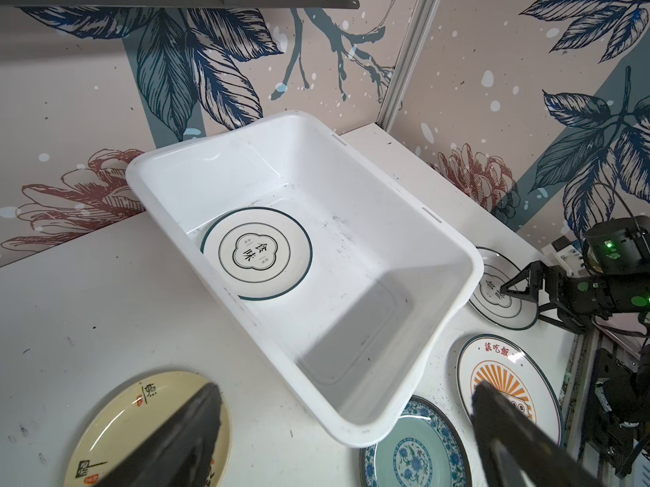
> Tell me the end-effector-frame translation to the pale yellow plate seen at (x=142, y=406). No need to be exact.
Left by 24 centimetres; down by 22 centimetres; forward by 15 centimetres.
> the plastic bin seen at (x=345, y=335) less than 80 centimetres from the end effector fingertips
Yes.
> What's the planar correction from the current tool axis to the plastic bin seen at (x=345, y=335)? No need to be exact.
Right by 1 centimetre; down by 24 centimetres.
